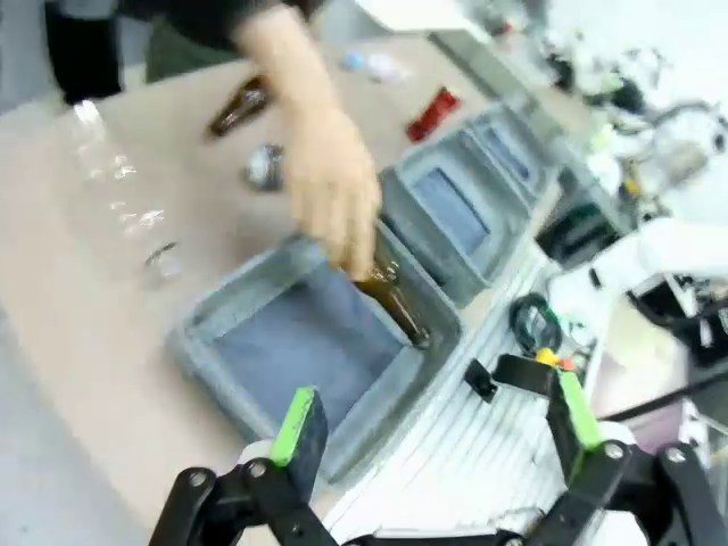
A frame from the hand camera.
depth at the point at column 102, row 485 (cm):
29.9
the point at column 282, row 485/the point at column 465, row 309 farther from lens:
point at column 465, row 309
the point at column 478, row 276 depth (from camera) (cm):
53.5
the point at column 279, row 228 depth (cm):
52.9
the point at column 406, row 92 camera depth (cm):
85.8
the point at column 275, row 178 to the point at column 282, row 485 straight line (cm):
50.2
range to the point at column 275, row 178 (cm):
54.9
